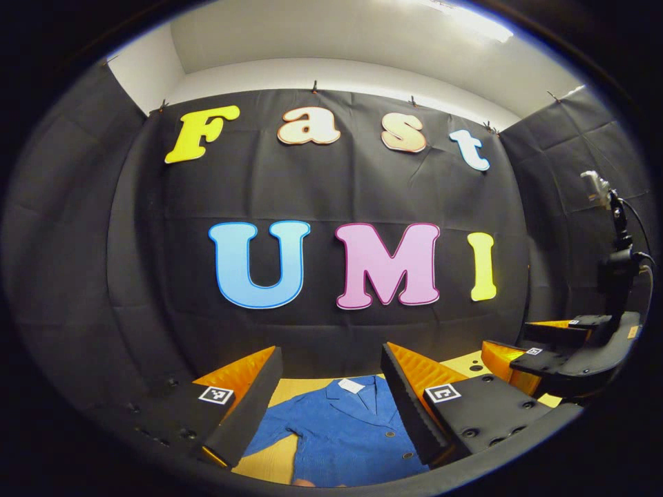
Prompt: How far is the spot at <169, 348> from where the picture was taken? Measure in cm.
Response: 59.9 centimeters

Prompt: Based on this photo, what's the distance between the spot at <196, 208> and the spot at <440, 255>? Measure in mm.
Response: 874 millimeters

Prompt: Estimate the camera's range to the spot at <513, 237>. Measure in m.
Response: 0.744 meters

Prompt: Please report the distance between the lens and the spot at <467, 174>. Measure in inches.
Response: 29.1 inches

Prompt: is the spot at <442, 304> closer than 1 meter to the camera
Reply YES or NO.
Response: YES

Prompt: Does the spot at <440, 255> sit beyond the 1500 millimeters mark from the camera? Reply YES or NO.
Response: NO

